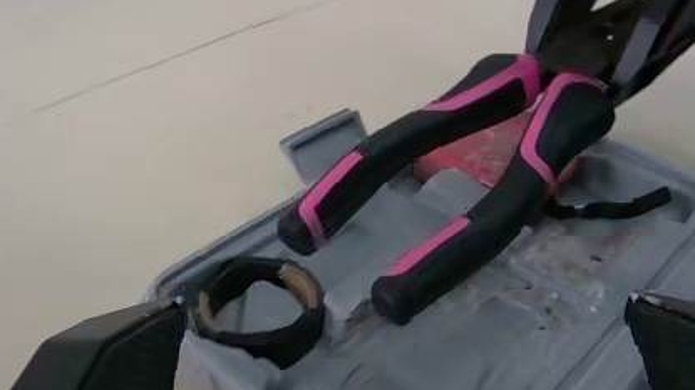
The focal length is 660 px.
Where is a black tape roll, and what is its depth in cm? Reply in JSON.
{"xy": [283, 345], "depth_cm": 20.6}
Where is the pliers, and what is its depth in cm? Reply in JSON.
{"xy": [588, 57], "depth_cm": 22.3}
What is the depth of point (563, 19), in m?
0.235
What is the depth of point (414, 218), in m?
0.256
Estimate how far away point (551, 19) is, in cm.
23.2
